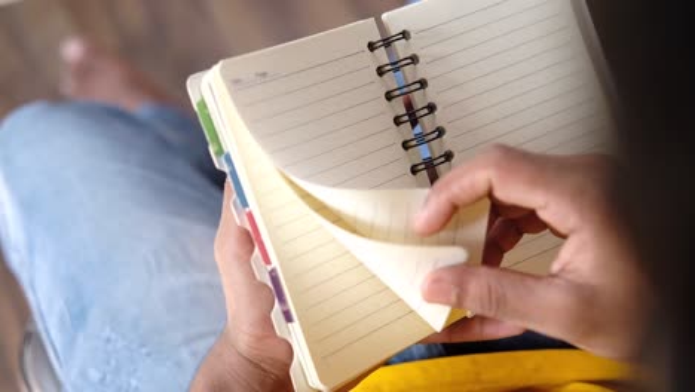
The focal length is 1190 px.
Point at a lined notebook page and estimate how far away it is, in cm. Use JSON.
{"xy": [322, 110], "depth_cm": 51.4}
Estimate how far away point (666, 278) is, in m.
0.30
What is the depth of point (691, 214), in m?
0.30
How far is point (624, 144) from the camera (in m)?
0.31
